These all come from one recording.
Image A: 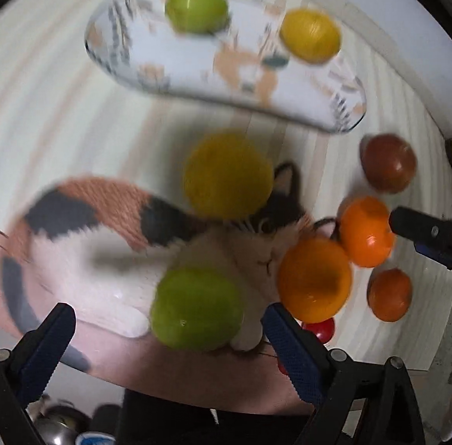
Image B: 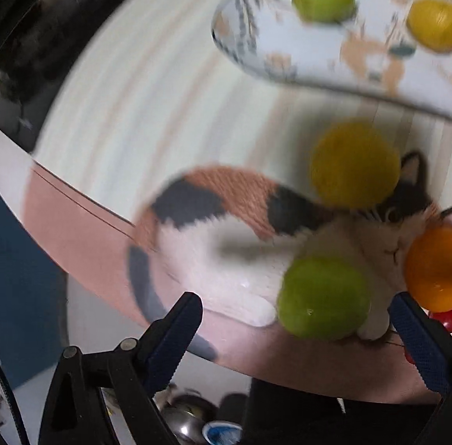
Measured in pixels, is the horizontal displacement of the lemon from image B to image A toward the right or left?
left
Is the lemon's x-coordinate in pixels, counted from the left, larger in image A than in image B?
no
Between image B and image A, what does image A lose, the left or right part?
left
